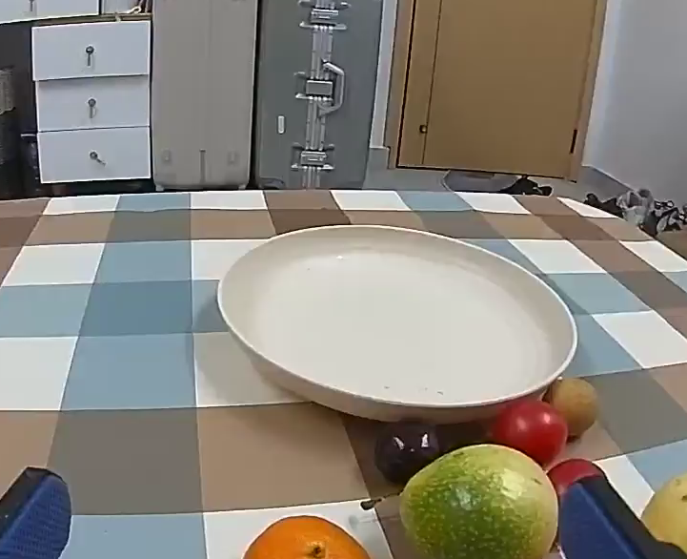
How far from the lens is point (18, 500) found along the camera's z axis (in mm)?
81

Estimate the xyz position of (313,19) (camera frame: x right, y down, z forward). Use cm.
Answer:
(-10.2, -94.9, 199.5)

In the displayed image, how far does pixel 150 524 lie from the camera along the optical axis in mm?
209

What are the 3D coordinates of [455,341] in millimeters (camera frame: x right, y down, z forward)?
(68, 37, 349)

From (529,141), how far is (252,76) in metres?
1.740

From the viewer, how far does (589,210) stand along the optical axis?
657 mm

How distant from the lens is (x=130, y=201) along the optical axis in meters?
0.529

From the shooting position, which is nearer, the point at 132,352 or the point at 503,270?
the point at 132,352

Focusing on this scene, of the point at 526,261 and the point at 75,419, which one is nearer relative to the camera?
the point at 75,419

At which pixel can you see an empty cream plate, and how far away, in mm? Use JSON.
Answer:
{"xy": [395, 317], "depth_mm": 370}

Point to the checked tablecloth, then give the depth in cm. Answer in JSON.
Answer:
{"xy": [101, 374], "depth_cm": 29.3}

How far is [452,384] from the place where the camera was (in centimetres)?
31.0

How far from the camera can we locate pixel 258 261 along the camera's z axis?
381 mm

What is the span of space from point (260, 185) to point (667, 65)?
2092mm

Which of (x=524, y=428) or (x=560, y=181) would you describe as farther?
(x=560, y=181)

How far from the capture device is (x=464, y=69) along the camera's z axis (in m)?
2.881

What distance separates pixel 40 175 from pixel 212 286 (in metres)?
1.989

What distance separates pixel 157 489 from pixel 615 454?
0.224 m

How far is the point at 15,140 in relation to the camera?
1980mm
